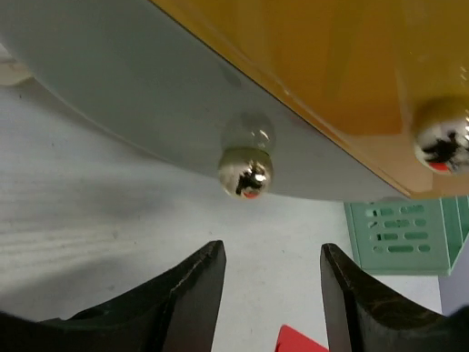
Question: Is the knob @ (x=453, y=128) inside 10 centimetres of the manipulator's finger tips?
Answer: Yes.

